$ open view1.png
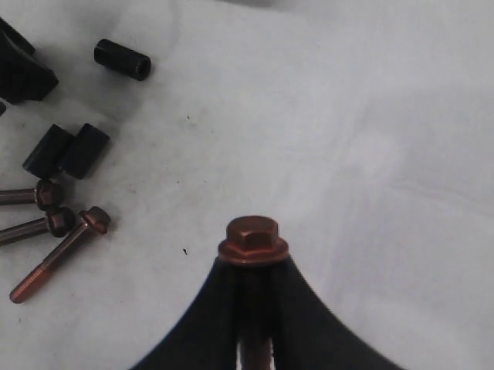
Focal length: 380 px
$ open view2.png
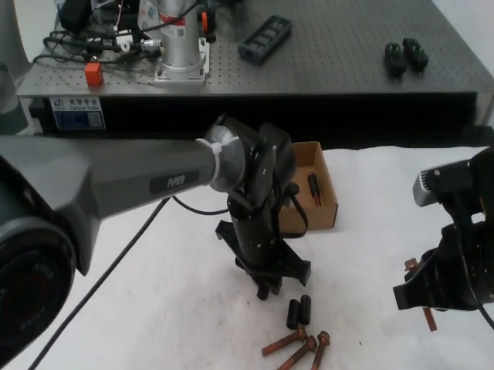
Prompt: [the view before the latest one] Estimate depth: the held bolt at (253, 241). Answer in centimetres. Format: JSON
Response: {"result_cm": 9.8}

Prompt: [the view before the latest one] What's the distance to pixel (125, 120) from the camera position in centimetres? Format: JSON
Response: {"result_cm": 24.8}

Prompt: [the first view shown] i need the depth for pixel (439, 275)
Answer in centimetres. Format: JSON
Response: {"result_cm": 21.6}

